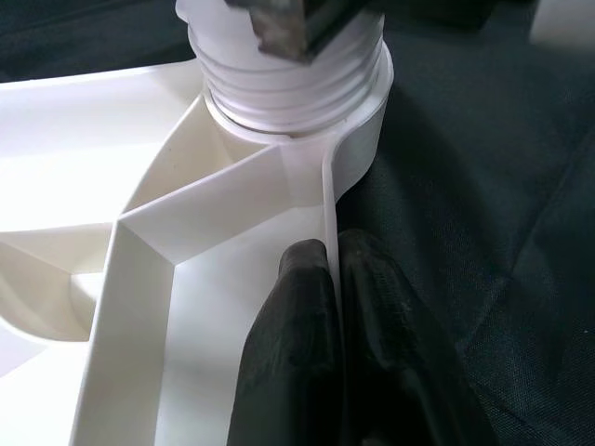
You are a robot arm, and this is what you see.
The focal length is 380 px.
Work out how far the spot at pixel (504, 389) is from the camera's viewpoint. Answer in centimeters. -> 10.9
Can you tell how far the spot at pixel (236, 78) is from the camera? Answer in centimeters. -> 10.0
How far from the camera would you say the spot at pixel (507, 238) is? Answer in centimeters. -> 13.4
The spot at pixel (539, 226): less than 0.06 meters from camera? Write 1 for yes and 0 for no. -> 0
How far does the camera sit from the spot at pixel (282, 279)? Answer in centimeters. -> 7.5
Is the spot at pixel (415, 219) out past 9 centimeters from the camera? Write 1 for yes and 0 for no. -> 1
